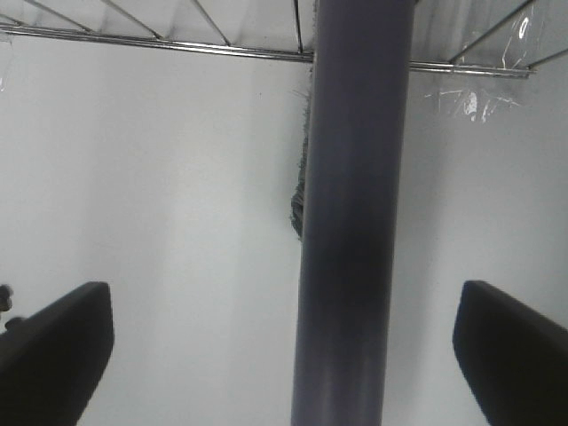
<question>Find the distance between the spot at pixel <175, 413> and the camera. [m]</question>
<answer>Looks like 0.276 meters.</answer>
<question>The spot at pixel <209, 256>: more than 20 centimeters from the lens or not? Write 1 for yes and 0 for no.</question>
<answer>1</answer>
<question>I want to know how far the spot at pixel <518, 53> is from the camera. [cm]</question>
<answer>21.8 centimeters.</answer>
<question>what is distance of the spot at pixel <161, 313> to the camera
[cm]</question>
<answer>About 26.4 centimeters.</answer>
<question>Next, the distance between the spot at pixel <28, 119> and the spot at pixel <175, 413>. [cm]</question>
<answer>Estimated: 19.3 centimeters.</answer>
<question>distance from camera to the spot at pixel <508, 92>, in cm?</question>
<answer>Approximately 22.2 centimeters.</answer>
